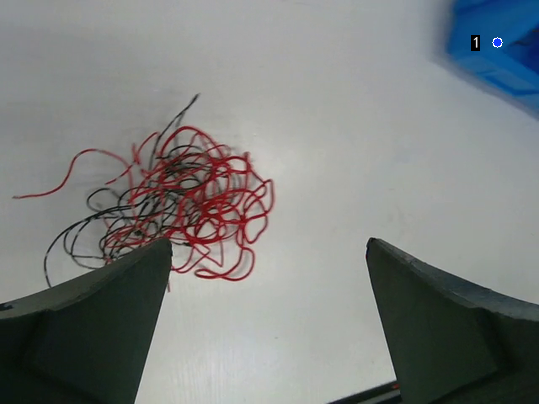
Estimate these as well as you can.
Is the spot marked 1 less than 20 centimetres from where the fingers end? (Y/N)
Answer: N.
